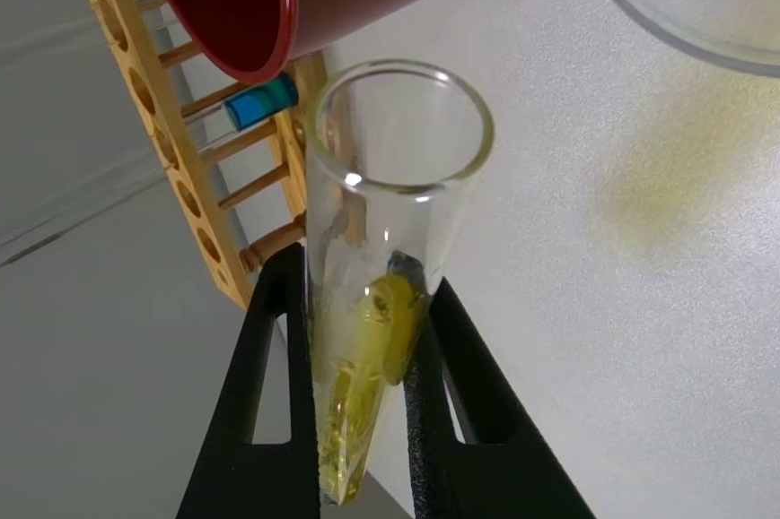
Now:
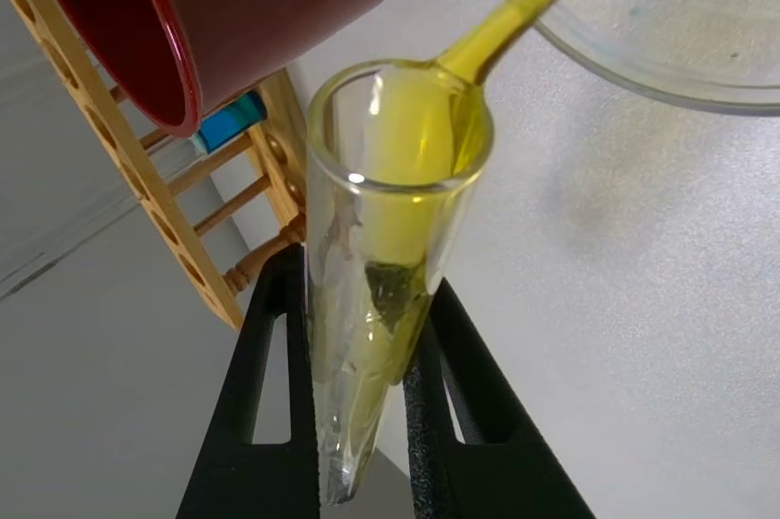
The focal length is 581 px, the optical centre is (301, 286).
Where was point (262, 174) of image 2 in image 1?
[281, 162]
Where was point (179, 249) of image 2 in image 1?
[200, 222]
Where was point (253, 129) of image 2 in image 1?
[280, 115]
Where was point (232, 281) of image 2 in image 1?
[245, 261]
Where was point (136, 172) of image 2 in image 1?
[172, 139]
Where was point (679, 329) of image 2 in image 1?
[689, 320]
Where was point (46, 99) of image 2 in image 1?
[68, 73]
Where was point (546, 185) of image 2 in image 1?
[574, 177]
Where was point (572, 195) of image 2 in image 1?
[599, 187]
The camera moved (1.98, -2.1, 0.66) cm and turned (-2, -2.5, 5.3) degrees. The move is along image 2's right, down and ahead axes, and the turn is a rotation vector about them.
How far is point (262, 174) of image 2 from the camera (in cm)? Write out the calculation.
Match in image 1: (281, 162)
Lens distortion: small
Without the rotation = (281, 162) rotated by (2, 2.5, -5.3) degrees = (294, 142)
Disparity in x = 294 - 262 = 32 px
Pixels from centre = 294 - 301 = -7 px
Depth = (focal length * move right - pixels from centre * move ahead) / disparity = (581 * 1.98 - (-7) * 0.66) / 32 = (1150.38 - (-4.62)) / 32 = 1155 / 32 = 36.1 cm
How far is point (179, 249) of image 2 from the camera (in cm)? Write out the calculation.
Match in image 1: (200, 222)
Lens distortion: small
Without the rotation = (200, 222) rotated by (2, 2.5, -5.3) degrees = (219, 210)
Disparity in x = 219 - 179 = 40 px
Pixels from centre = 219 - 301 = -82 px
Depth = (focal length * move right - pixels from centre * move ahead) / disparity = (581 * 1.98 - (-82) * 0.66) / 40 = (1150.38 - (-54.12)) / 40 = 1204.5 / 40 = 30.1 cm
